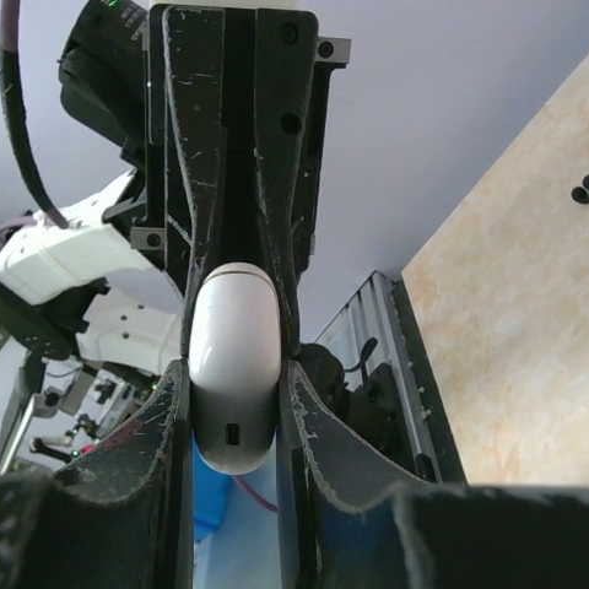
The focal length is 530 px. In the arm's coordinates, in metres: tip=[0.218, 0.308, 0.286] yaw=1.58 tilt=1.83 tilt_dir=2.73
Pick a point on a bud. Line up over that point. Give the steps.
Bud: pixel (587, 188)
Where the gripper would land: right of the picture
Gap right in the picture ≈ 0.158 m (as if seen from straight overhead; perspective puts the point's pixel left of the landing spot)
Gap up in the picture ≈ 0.334 m
Picture right, in the arm's axes = (cos(yaw), sin(yaw)) = (cos(1.58), sin(1.58)) = (-0.009, 1.000)
Picture up, in the arm's axes = (-sin(yaw), cos(yaw)) = (-1.000, -0.009)
Move = gap right * picture right + gap up * picture up = 0.158 * (-0.009, 1.000) + 0.334 * (-1.000, -0.009) = (-0.335, 0.155) m
Target = tip + move = (0.218, 0.308) + (-0.335, 0.155) = (-0.117, 0.463) m
Distance to move = sqrt((-0.335)^2 + 0.155^2) = 0.369 m
Lined up already (within 0.02 m)? 0.369 >= 0.02, so no
